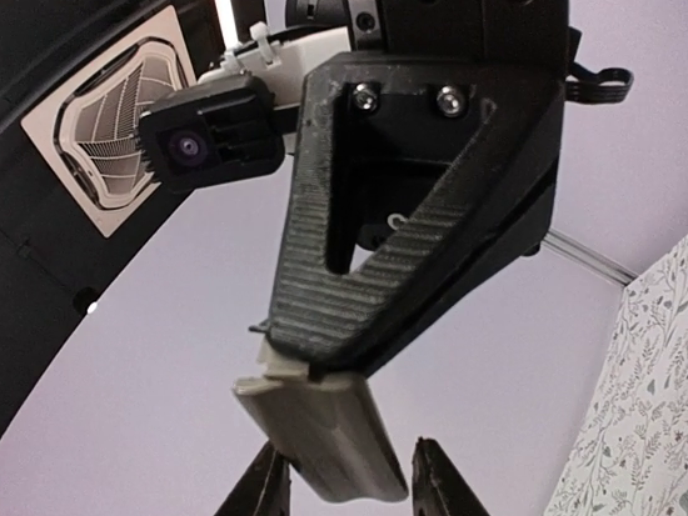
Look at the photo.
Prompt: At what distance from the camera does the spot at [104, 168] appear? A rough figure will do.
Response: 193 cm

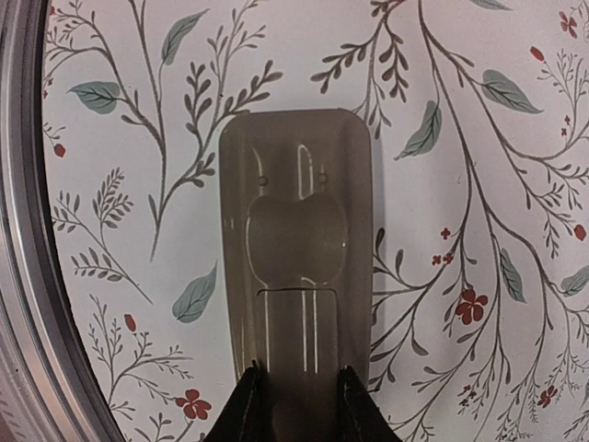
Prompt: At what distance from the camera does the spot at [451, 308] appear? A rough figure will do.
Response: 11 cm

